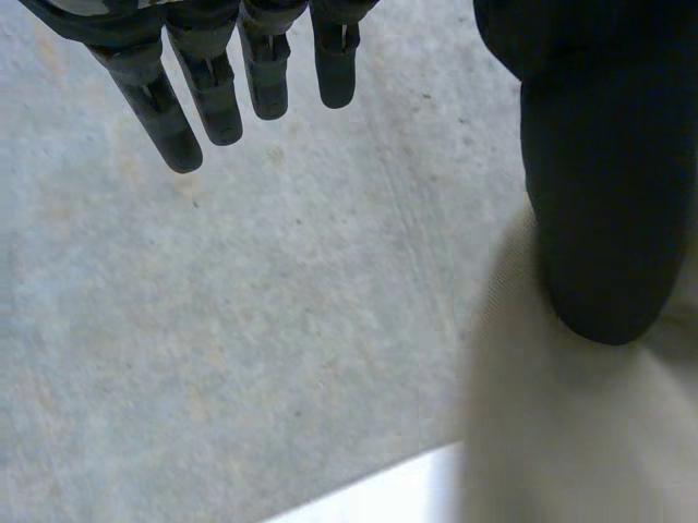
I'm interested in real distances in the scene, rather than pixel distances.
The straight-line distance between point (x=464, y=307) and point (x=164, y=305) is 364 mm.
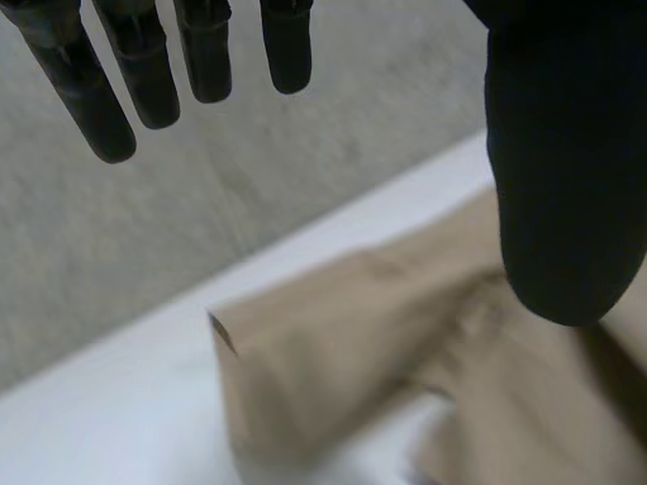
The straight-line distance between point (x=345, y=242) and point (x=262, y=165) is 159 mm.
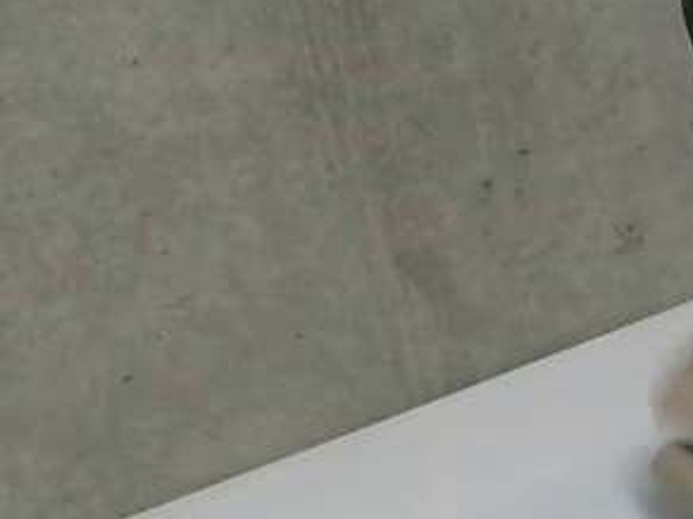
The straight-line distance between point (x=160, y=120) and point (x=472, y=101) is 242 mm.
